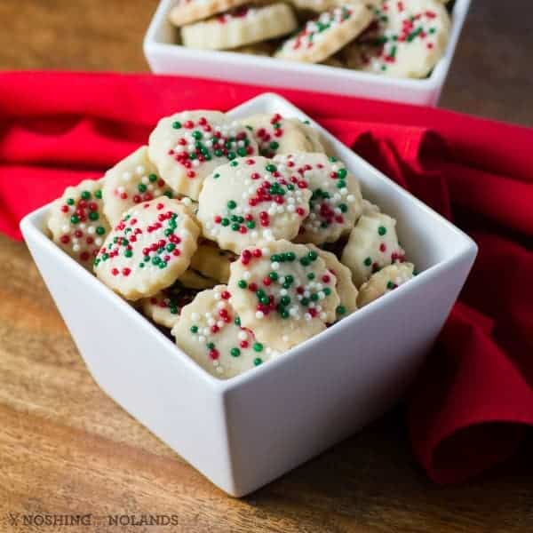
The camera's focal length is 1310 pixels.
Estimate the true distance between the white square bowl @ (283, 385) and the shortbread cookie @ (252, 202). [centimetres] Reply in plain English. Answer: Between the white square bowl @ (283, 385) and the shortbread cookie @ (252, 202), the distance is 5.9 cm.
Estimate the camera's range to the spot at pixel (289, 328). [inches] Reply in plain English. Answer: Seen from the camera, the spot at pixel (289, 328) lies at a depth of 15.4 in.
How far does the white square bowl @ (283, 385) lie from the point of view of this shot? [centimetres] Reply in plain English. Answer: From the viewpoint of this photo, the white square bowl @ (283, 385) is 38.9 cm away.
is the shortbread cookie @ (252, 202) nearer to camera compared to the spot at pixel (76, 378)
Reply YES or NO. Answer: YES
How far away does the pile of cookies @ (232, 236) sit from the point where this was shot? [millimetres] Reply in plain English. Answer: The pile of cookies @ (232, 236) has a depth from the camera of 402 mm.
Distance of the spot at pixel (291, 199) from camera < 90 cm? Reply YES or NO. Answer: YES
